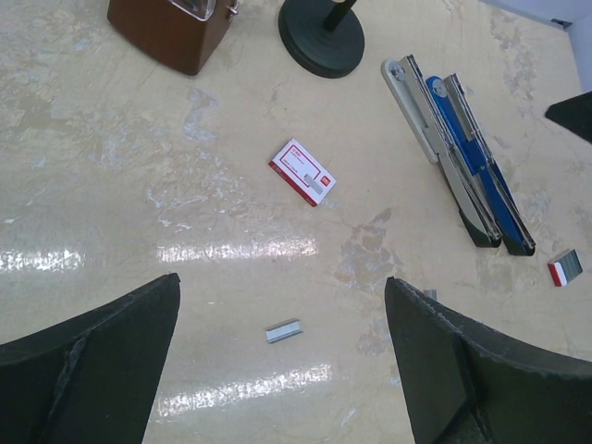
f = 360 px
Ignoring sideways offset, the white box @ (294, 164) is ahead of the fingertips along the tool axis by 8.8 in.
